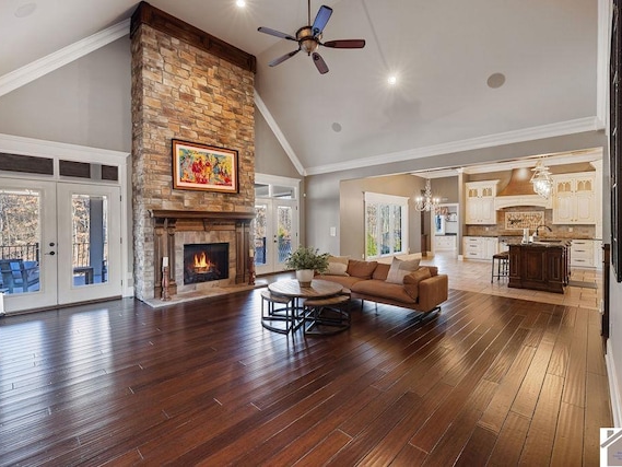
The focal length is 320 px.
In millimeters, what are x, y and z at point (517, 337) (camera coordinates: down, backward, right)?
(1266, -3945, 2512)

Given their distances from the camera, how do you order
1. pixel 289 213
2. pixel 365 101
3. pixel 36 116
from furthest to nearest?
pixel 289 213
pixel 365 101
pixel 36 116

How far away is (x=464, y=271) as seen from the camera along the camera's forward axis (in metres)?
9.11

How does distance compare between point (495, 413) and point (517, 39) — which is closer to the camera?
point (495, 413)

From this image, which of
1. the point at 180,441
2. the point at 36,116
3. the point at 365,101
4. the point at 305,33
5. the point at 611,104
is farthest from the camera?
the point at 365,101

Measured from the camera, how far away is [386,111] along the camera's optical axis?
21.4ft

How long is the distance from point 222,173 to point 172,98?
164 centimetres

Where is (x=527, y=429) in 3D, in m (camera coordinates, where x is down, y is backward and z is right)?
(1.33, -2.20, 1.47)

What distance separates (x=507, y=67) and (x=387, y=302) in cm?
409

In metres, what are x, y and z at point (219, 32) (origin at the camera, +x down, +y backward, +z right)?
(-3.96, -6.15, -1.81)

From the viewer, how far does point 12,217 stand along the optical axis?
469 centimetres

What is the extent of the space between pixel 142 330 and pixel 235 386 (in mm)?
2080

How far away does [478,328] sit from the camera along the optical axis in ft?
13.9

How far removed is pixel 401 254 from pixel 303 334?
28.8ft

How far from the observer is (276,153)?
8.66 meters

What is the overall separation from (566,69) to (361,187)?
17.9 feet

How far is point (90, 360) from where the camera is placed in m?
3.14

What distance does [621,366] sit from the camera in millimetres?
2270

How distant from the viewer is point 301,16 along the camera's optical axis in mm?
5478

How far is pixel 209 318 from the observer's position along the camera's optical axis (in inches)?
180

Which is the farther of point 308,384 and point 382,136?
point 382,136

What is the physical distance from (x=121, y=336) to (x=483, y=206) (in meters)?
11.6

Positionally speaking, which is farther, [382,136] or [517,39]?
[382,136]
